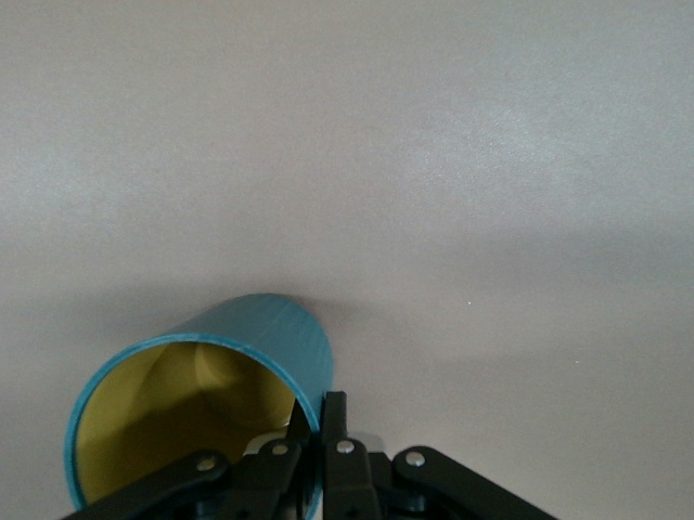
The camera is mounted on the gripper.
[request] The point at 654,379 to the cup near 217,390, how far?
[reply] 23.4 cm
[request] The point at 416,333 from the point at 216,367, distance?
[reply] 10.6 cm
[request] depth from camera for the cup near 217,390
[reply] 21.6 cm
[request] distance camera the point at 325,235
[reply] 21.6 cm
